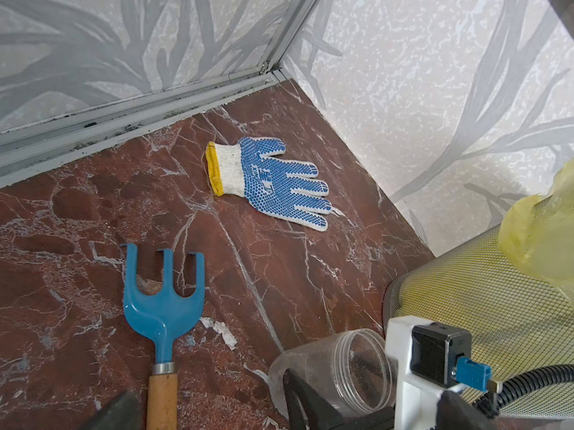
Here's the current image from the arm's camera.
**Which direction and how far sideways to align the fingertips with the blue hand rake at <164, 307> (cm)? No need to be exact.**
That's 11 cm to the left.

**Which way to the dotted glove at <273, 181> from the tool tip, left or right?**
Should be left.

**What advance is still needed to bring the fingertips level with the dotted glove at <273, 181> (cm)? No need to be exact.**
It's 37 cm.

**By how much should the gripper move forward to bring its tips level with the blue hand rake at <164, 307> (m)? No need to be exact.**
Looks like 0.15 m.

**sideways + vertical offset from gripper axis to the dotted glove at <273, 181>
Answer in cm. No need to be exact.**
Move the gripper 3 cm to the left and 4 cm down.

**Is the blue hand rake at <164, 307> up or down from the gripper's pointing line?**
You'd move down.

